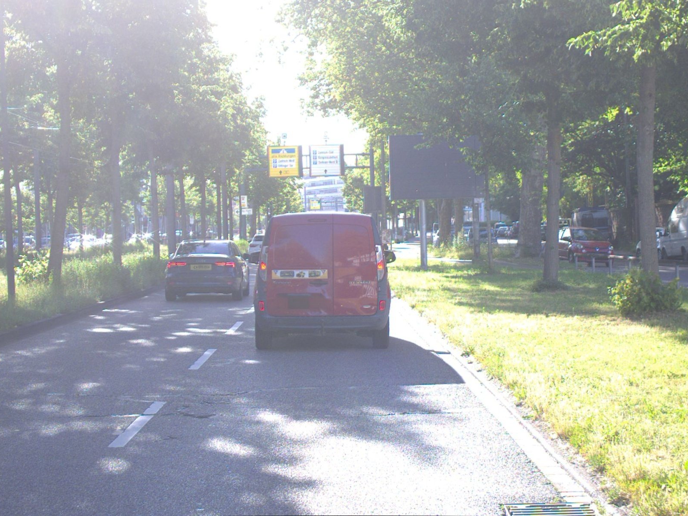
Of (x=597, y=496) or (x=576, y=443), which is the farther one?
(x=576, y=443)

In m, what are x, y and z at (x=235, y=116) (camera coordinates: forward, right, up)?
(51.51, -3.80, 4.91)

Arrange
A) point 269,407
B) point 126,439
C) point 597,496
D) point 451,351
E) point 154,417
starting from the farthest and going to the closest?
point 451,351 > point 269,407 > point 154,417 > point 126,439 > point 597,496

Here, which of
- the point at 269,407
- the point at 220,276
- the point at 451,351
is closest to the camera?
the point at 269,407

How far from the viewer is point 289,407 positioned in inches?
511

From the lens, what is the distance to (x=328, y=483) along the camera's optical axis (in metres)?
9.11

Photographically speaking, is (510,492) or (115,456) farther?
(115,456)

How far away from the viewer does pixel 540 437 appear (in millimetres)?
11172

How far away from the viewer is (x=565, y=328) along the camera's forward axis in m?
21.0

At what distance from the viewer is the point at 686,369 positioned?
46.6 ft

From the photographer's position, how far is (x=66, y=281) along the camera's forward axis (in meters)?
30.1

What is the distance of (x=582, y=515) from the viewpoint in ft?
26.9

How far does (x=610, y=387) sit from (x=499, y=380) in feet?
6.80

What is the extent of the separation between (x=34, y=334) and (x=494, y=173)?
75.0ft

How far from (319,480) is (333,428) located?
8.03 ft

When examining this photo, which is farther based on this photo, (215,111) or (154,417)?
(215,111)

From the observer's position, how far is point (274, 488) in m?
8.98

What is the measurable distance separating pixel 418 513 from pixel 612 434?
2.50 meters

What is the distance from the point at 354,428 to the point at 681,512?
14.7ft

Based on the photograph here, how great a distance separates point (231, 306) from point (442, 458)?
20722 millimetres

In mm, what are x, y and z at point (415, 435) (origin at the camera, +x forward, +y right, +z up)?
(11378, 553, -1359)

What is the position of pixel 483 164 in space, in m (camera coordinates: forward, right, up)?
(43.01, 4.08, 2.72)

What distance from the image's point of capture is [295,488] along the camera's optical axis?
8.91 m
